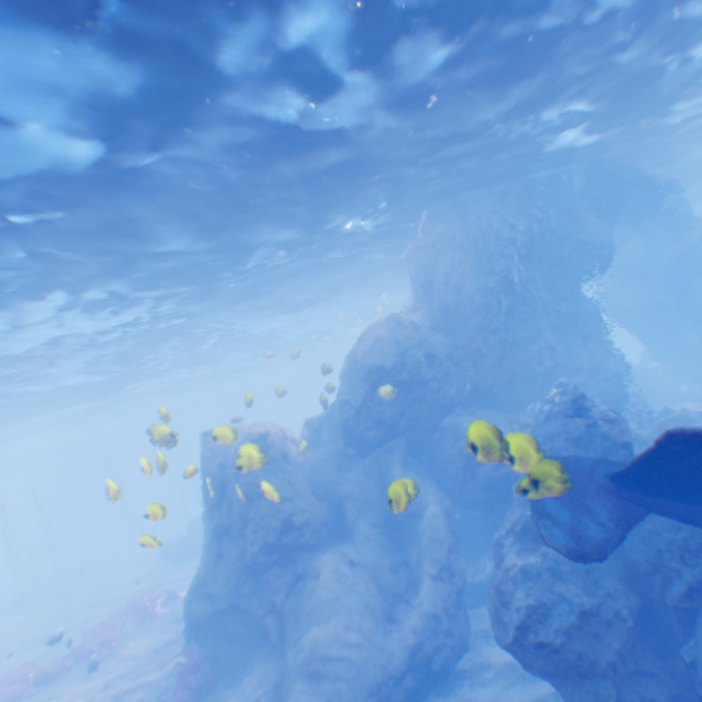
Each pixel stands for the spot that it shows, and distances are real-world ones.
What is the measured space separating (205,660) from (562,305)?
17.7m

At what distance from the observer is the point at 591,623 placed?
385 inches

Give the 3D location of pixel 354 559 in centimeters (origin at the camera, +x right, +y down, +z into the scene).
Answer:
(17, 564, 1514)

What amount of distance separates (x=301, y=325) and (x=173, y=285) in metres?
18.3

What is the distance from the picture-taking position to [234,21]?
29.0 ft

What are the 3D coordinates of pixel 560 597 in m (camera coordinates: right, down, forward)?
(3.92, 4.55, 9.94)

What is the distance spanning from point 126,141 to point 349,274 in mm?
17764

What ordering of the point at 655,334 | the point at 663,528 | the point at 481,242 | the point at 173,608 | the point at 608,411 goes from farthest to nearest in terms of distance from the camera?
the point at 655,334
the point at 173,608
the point at 481,242
the point at 608,411
the point at 663,528

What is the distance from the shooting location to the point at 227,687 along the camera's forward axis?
15100 millimetres

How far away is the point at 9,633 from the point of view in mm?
32388

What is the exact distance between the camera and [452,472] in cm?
1687

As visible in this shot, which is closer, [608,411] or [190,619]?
[608,411]

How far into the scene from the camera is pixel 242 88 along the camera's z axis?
10.7 meters

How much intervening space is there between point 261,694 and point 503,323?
44.4 ft

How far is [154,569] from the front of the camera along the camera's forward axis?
121ft

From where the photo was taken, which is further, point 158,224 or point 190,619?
point 190,619

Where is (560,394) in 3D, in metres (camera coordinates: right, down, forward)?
(5.42, 1.10, 13.51)

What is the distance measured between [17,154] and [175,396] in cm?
5084

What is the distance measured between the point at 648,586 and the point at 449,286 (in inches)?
448

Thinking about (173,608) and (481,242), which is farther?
(173,608)

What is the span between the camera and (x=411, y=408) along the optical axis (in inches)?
668

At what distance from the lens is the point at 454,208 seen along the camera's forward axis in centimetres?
2029

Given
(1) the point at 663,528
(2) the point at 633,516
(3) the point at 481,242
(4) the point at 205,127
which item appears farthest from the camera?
(3) the point at 481,242
